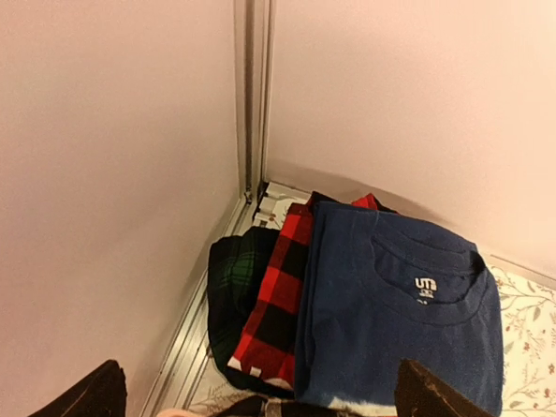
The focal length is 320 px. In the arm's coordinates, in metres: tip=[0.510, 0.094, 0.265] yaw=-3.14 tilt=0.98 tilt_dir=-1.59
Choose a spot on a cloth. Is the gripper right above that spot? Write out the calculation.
Cloth: pixel (399, 288)
Where the gripper would land: (252, 389)
Offset right in the picture ≈ 0.137 m
Offset up in the picture ≈ 0.085 m
Picture right, in the arm's axes = (cos(yaw), sin(yaw)) = (cos(-3.14), sin(-3.14)) = (-1.000, -0.002)
Picture up, in the arm's axes = (-sin(yaw), cos(yaw)) = (0.002, -1.000)
Move = offset right × picture right + offset up × picture up = 0.137 × (-1.000, -0.002) + 0.085 × (0.002, -1.000) = (-0.137, -0.085) m
Target = tip + move = (0.510, 0.094) + (-0.137, -0.085) = (0.373, 0.009) m
Distance to move = √((-0.137)² + (-0.085)²) = 0.161 m
Lined up (within 0.02 m)? 0.161 ≥ 0.02, so no
